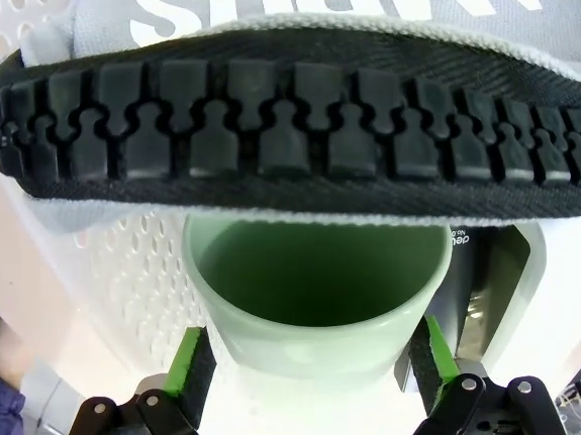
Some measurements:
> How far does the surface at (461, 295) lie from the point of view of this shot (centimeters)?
Roughly 15.2 centimeters
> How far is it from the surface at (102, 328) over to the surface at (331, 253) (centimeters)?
Roughly 18.8 centimeters
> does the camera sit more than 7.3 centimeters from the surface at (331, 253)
Yep
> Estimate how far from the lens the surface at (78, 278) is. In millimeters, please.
Roughly 198 millimeters
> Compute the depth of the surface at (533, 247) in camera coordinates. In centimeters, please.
Roughly 11.4 centimeters
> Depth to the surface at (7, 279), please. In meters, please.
Roughly 0.196 meters
